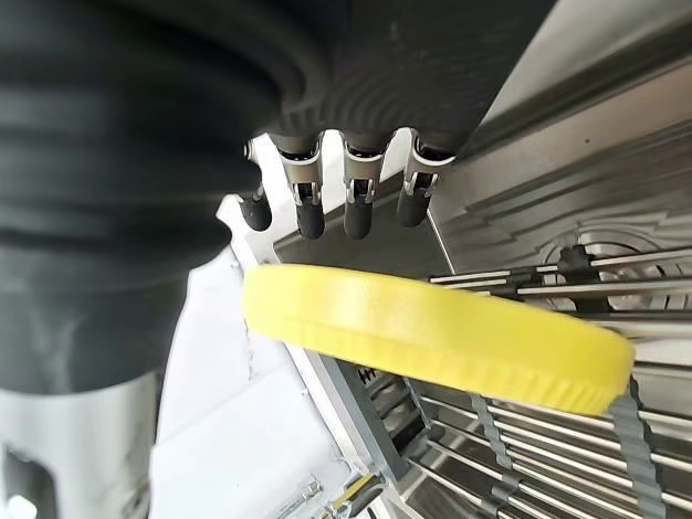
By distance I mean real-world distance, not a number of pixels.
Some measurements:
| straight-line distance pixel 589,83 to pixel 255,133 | 20.7 cm. |
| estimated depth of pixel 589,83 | 19.7 cm. |
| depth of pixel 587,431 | 28.0 cm. |
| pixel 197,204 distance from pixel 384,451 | 39.7 cm. |
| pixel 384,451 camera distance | 38.2 cm. |
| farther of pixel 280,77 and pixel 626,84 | Pixel 626,84. |
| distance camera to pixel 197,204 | 6.2 cm. |
